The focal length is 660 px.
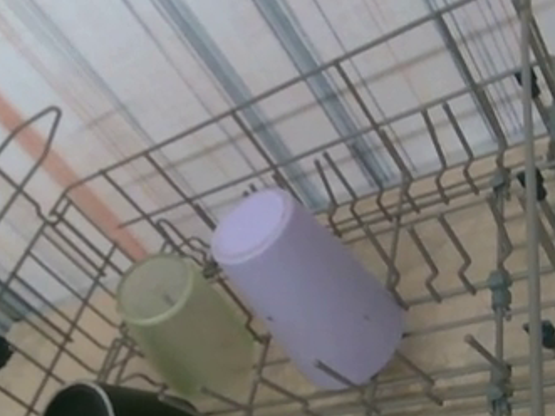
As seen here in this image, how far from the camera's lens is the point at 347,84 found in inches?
24.45

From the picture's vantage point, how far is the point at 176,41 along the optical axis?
0.664 metres

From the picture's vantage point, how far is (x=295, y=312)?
1.327 feet

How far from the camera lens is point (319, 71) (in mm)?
598

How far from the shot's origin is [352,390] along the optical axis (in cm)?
48.1

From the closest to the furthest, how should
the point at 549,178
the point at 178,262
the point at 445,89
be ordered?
the point at 178,262, the point at 549,178, the point at 445,89

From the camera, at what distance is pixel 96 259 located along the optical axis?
0.905 metres

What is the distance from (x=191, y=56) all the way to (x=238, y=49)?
50 millimetres

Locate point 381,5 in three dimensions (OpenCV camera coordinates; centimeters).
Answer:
(9.2, -17.7, 59.6)

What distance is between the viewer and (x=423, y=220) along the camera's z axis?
0.576 m

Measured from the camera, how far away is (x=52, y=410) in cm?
45.7

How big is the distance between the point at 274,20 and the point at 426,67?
148 mm

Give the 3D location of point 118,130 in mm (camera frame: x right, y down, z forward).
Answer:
(-179, -87, 753)

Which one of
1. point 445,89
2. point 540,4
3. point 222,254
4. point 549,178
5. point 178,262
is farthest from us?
point 445,89

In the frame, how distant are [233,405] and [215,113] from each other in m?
0.334

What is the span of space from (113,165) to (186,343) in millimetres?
324

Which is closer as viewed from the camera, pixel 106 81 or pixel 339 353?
pixel 339 353

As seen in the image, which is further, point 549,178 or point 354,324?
point 549,178

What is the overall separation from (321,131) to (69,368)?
0.410m

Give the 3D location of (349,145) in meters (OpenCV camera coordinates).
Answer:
(0.075, -0.065, 0.697)

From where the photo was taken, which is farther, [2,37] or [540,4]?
[2,37]

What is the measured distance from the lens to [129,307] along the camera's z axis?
457 mm

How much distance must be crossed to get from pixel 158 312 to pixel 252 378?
0.397 ft
